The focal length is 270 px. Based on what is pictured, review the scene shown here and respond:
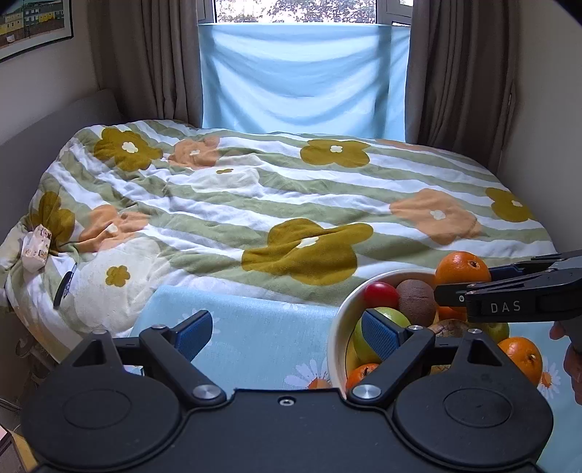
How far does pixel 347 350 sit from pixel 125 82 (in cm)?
162.5

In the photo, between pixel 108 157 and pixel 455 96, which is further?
pixel 455 96

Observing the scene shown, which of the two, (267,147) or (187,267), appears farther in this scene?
(267,147)

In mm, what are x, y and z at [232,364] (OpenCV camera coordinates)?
(-53, 110, 247)

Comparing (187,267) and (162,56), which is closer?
(187,267)

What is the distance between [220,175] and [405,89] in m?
0.997

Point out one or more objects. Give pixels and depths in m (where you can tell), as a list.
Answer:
- green apple (394,317)
- small red fruit (381,295): 0.250 m
- loose orange (522,358)
- brown kiwi (415,297): 0.246 m
- flowered striped duvet (291,203): 0.771 m
- daisy cloth (254,327): 0.278 m

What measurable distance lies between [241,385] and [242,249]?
0.444 metres

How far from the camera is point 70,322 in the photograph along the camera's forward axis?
19.33 inches

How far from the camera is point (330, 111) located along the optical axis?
1295 millimetres

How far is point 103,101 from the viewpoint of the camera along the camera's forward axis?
1049 mm

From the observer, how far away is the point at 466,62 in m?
0.826

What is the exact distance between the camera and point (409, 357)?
0.077 meters

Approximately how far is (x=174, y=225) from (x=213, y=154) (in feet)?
1.387

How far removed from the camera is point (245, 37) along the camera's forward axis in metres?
1.065

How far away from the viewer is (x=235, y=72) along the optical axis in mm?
1212

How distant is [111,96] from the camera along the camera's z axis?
1.102 metres

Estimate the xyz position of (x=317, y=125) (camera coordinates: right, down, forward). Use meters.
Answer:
(0.168, -0.687, 1.349)
